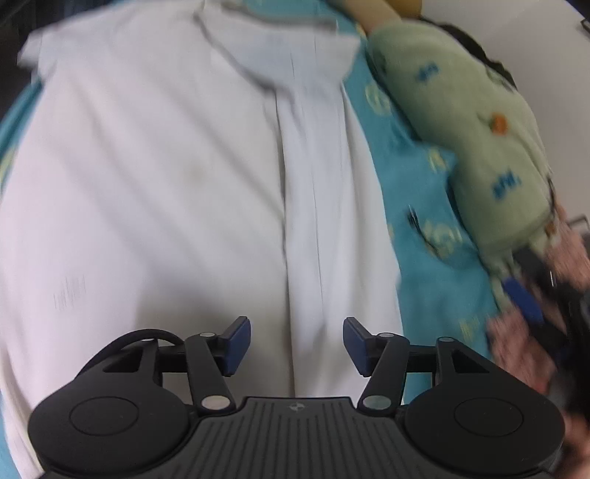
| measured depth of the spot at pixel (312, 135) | 26.3 cm |
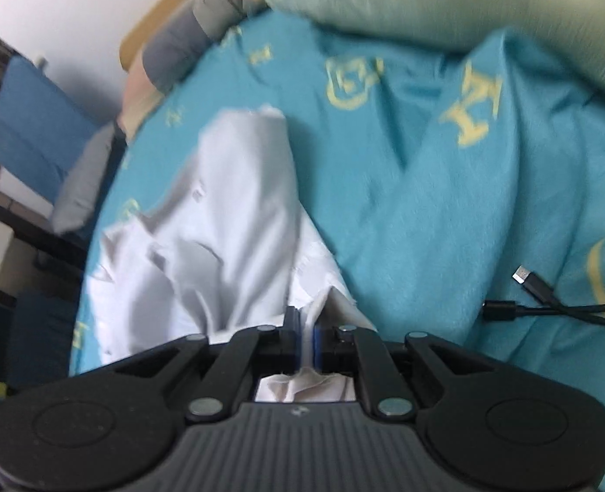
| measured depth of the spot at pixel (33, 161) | 110.3 cm |
